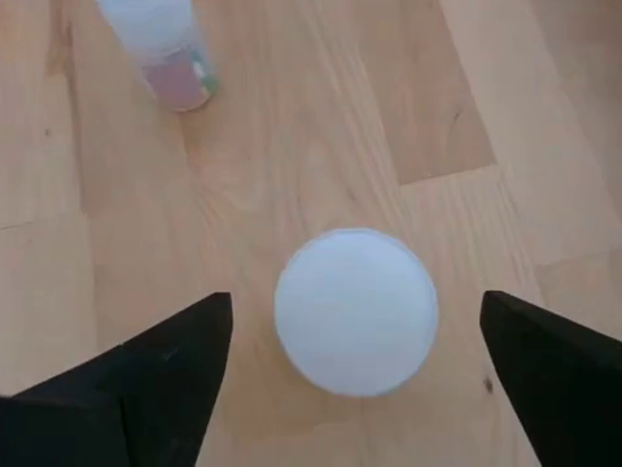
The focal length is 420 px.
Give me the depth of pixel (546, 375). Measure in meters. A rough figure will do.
~0.08 m
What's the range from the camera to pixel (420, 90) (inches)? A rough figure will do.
~8 in
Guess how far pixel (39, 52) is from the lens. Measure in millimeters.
~207 mm
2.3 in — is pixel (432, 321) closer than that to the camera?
no
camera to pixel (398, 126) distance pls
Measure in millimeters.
~198 mm
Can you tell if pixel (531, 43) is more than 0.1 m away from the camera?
yes
